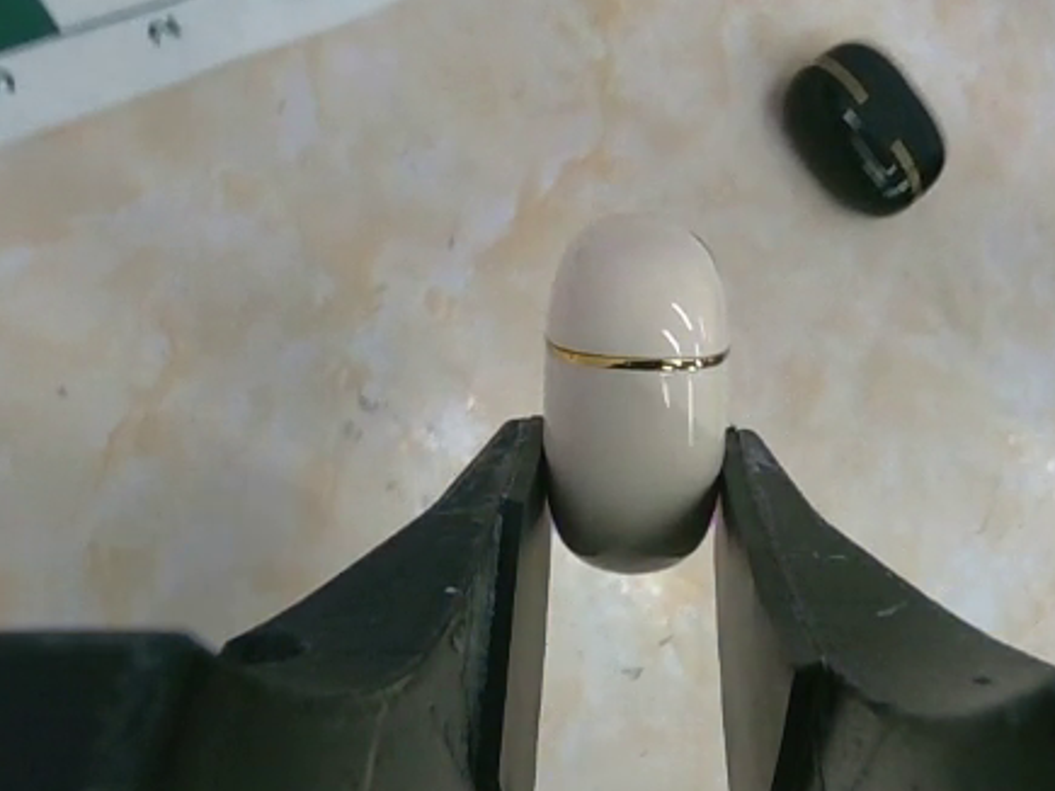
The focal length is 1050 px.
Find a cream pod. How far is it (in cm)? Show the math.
Pixel: (636, 309)
Edge pixels: (630, 571), (641, 217)
Apparent span = √((641 − 630)² + (571 − 217)²) = 354 px
Physical span ≈ 4.2 cm
Depth = focal length × physical span / apparent span = 1050 × 4.2 / 354 = 12.5 cm
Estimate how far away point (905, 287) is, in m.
0.328
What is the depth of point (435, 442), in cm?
24.1
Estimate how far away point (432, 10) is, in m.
0.275
